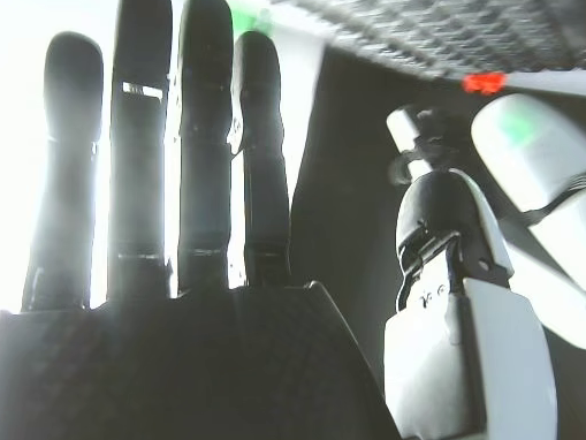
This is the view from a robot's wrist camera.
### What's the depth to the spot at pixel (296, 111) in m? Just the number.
0.504

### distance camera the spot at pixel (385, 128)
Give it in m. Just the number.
0.608

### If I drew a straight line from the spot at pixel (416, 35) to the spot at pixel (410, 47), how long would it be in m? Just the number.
0.029

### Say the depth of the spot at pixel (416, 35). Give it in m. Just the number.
0.203

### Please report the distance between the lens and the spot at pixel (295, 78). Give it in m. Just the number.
0.491

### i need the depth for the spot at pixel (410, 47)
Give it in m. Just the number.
0.232

